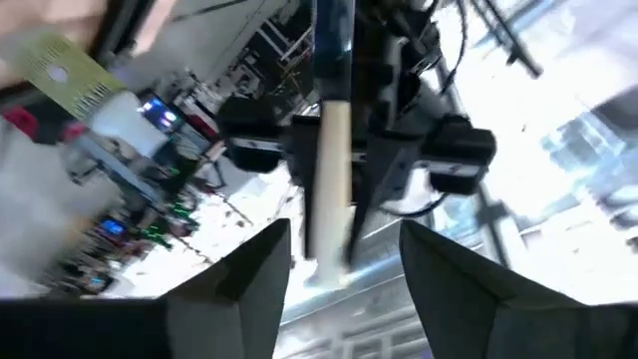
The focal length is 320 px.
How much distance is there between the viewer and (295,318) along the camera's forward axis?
3581 millimetres

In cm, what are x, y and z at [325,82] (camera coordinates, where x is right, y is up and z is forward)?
(0.3, 4.2, 14.2)

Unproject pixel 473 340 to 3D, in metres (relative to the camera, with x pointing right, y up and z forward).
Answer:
(0.032, -0.034, 0.067)

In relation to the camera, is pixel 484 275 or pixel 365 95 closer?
pixel 484 275

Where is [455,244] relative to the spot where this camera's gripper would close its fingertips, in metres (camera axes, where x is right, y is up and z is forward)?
(0.026, 0.001, -0.024)

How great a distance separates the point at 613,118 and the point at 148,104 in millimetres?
3946

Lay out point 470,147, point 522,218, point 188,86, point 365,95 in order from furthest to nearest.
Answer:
point 188,86 > point 522,218 > point 365,95 > point 470,147

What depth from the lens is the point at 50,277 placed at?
4.822m

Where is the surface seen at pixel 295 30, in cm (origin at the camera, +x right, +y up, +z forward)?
(-36.6, 243.9, 534.8)

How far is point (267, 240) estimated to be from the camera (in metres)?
0.085

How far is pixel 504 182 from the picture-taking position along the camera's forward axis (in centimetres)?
240.9

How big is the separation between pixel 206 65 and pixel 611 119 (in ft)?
14.499

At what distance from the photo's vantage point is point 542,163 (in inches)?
92.25

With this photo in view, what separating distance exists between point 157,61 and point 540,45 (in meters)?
3.585

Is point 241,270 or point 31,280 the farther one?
point 31,280

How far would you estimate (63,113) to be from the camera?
1493 mm

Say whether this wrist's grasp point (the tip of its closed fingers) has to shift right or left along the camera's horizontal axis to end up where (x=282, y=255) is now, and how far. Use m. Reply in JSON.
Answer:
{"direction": "left", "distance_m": 0.020}

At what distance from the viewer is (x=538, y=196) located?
2210mm

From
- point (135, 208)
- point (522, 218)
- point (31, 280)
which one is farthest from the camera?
point (31, 280)

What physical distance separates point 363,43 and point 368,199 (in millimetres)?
137

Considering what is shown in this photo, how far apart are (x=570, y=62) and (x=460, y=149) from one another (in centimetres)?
343.1

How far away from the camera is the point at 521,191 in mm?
2292

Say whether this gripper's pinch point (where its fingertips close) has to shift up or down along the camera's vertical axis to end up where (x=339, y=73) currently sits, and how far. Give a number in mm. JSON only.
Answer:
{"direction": "up", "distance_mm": 63}

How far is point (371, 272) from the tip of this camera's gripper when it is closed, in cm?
346.9

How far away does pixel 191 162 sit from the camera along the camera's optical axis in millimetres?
454

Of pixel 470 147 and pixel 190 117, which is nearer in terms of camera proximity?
pixel 470 147

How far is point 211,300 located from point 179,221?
377.8 centimetres
